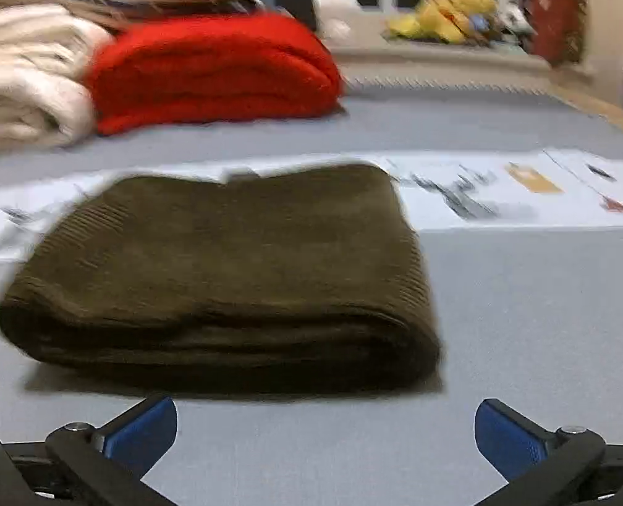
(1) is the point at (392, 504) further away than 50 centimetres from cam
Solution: nope
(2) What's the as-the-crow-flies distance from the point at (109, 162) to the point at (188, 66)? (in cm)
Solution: 28.6 centimetres
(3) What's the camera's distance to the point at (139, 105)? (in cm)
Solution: 100.8 centimetres
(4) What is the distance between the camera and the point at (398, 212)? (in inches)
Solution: 15.7 inches
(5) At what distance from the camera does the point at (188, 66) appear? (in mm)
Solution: 938 millimetres
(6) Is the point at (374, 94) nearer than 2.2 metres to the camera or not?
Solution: yep
